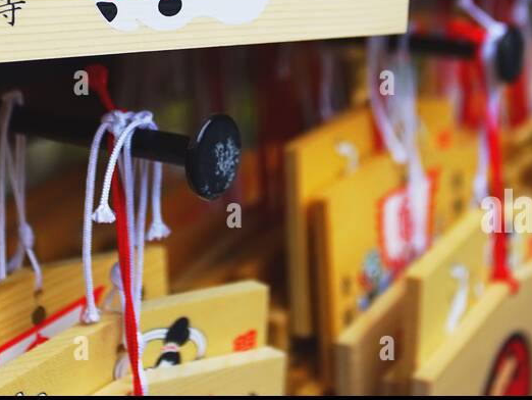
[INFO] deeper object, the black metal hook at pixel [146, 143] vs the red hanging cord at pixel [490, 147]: The red hanging cord
